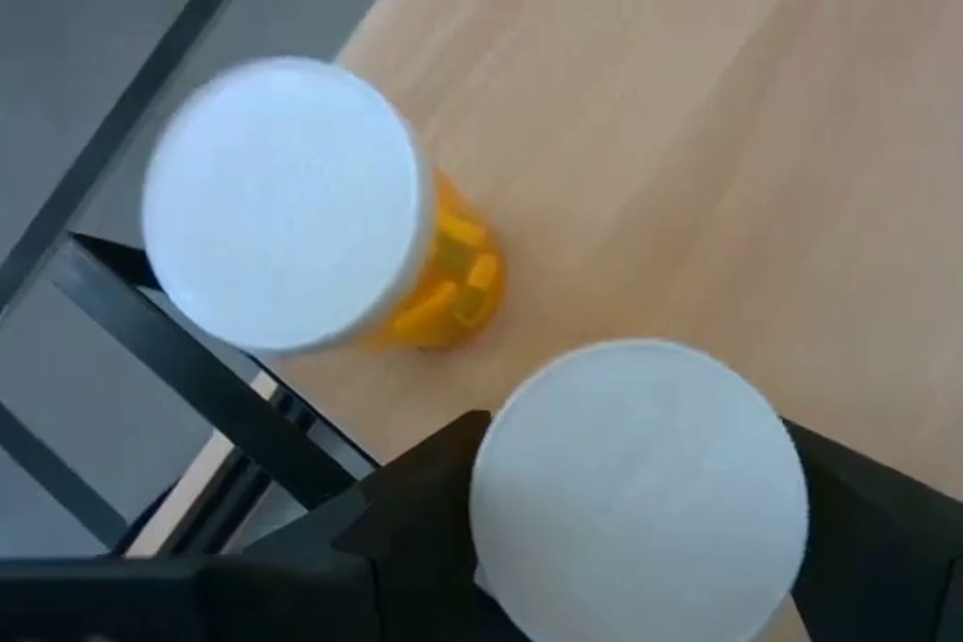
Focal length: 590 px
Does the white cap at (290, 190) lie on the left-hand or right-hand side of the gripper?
left
